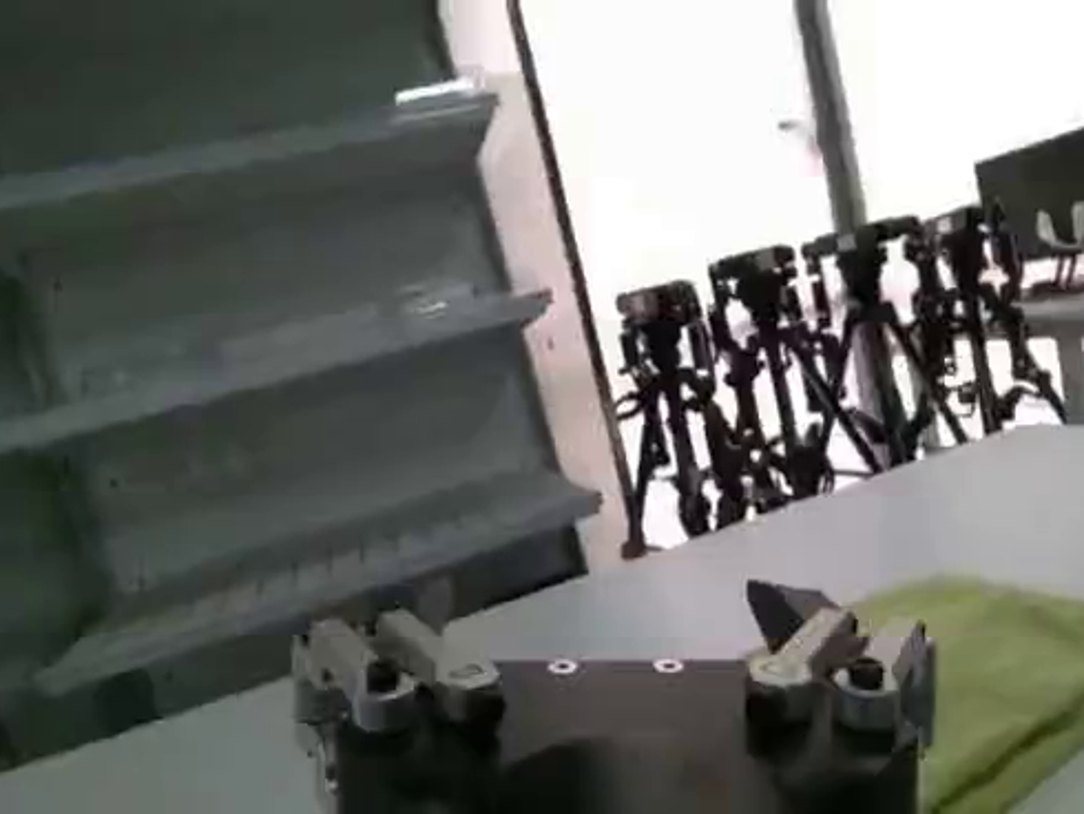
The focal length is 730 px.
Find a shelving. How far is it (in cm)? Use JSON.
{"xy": [523, 505], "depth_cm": 133.8}
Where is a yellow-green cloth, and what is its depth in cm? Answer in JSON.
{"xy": [1049, 660], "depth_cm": 40.8}
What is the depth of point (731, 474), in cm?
137.9
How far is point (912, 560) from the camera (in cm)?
58.7
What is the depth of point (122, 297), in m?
1.405
